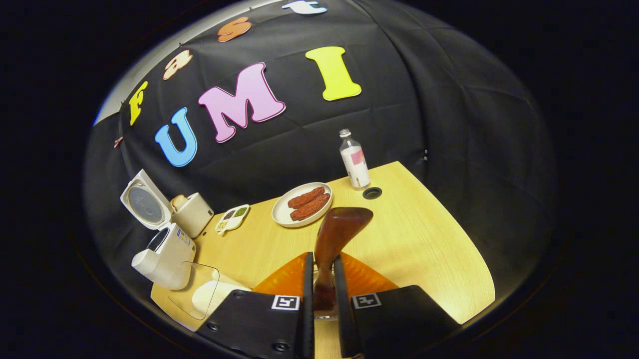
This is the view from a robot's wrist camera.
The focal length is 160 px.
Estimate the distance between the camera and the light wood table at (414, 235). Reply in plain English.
Its depth is about 25 centimetres.
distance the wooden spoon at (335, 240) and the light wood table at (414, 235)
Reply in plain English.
Estimated: 23 centimetres.
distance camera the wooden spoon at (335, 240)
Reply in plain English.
11 centimetres, roughly.
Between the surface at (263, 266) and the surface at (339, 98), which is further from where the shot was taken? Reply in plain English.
The surface at (339, 98).
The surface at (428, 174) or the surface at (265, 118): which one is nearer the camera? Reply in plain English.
It's the surface at (265, 118).
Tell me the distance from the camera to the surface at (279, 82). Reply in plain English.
Around 50 centimetres.
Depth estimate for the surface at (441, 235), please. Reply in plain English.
Roughly 21 centimetres from the viewpoint.
